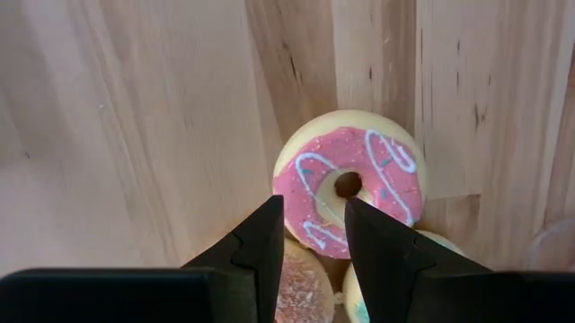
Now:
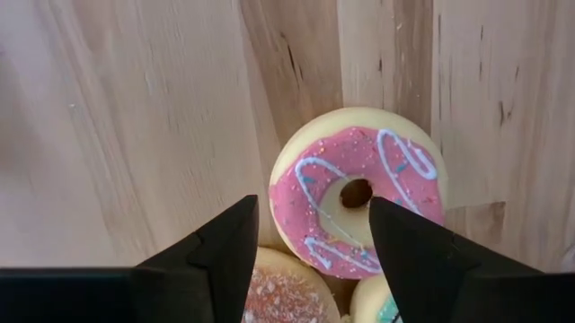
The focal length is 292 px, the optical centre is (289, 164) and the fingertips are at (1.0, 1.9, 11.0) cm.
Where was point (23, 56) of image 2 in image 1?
[60, 61]
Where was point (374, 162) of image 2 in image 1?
[362, 157]
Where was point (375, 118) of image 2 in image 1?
[364, 120]
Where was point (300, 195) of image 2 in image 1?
[299, 185]
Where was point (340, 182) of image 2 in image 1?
[334, 174]
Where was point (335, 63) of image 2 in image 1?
[331, 71]
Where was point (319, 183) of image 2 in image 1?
[315, 175]
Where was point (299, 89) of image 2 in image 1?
[299, 93]
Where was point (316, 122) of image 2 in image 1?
[314, 122]
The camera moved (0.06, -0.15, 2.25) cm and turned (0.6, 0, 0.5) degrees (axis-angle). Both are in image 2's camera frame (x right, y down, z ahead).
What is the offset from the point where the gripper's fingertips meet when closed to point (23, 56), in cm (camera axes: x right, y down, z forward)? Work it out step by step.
In image 1: (60, 61)
Lens distortion: small
With the camera's turn undone = (60, 61) rotated by (-0.6, 0, -0.5) degrees = (60, 66)
Shift in x = 60 - 23 = 37 px
Pixels from centre = 60 - 289 = -229 px
Depth = (focal length · move right - pixels from centre · move ahead) / shift = (292 · 0.06 - (-229) · 2.25) / 37 = (17.52 - (-515.25)) / 37 = 532.77 / 37 = 14.4 cm
Right of the camera ≈ -13.3 cm
Down from the camera ≈ -5.4 cm
From the fingertips = (right, down, depth) - fingertips = (-13.3, -5.4, 14.4) - (1.0, 1.9, 11.0) = (-14.3, -7.3, 3.4) cm
Between the fingers? no
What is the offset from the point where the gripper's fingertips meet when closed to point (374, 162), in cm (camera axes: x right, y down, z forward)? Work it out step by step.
In image 1: (362, 157)
Lens distortion: small
With the camera's turn undone = (362, 157) rotated by (-0.6, 0, -0.5) degrees = (362, 159)
Shift in x = 362 - 374 = -12 px
Pixels from centre = 362 - 289 = 73 px
Depth = (focal length · move right - pixels from centre · move ahead) / shift = (292 · 0.06 - 73 · 2.25) / (-12) = (17.52 - 164.25) / (-12) = -146.73 / (-12) = 12.2 cm
Right of the camera = (x - centre x) · depth / focal length = (374 - 289) · 12.2 / 292 = 3.6 cm
Down from the camera = (y - centre y) · depth / focal length = (162 - 164) · 12.2 / 292 = -0.1 cm
From the fingertips = (right, down, depth) - fingertips = (3.6, -0.1, 12.2) - (1.0, 1.9, 11.0) = (2.6, -2.0, 1.2) cm
Between the fingers? no
